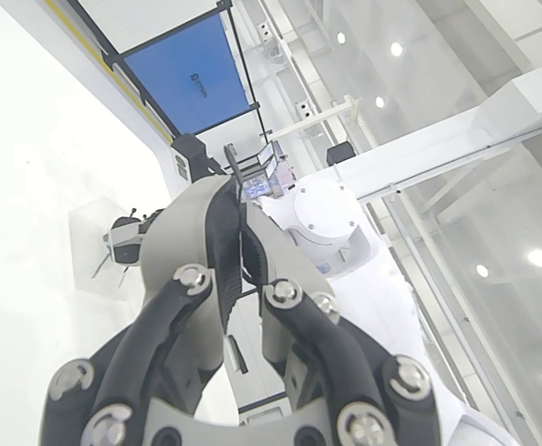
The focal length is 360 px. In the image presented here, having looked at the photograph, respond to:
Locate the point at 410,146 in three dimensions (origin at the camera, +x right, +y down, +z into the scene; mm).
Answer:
(1192, -667, 3055)

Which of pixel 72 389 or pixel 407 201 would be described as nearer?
pixel 72 389

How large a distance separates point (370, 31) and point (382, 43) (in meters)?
0.239

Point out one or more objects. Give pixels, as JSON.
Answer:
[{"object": "black zip tie", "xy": [234, 170]}]

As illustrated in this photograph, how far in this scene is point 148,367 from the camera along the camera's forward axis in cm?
7.3

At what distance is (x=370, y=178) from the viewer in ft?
10.128

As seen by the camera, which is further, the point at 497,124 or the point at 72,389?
the point at 497,124

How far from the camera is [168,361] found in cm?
8.1

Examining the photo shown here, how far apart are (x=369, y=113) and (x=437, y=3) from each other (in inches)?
64.37

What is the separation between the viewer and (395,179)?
3072 mm

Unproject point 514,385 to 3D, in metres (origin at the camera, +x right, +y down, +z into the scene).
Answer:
(2.755, 1.834, 4.270)

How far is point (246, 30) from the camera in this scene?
5.108 m

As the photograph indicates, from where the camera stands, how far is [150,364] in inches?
2.91

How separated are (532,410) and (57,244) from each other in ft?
17.264

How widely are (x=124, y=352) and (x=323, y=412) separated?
0.043m

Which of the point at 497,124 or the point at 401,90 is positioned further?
the point at 401,90

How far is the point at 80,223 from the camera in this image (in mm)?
379

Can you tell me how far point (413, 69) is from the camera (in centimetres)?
400.3
